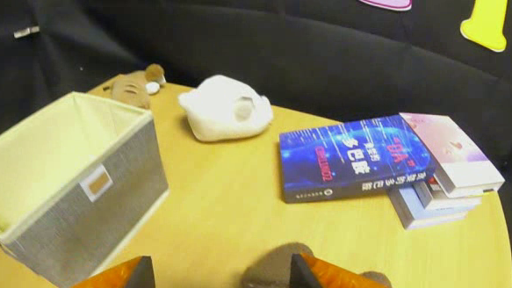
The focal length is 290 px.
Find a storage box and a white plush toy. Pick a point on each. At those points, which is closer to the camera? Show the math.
Storage box: pixel (61, 187), depth ~ 26.0 cm
White plush toy: pixel (228, 112), depth ~ 54.2 cm
Comparison: 26.0 < 54.2
Answer: storage box
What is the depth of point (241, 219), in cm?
43.4
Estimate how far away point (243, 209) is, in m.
0.452
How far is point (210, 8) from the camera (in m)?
0.687
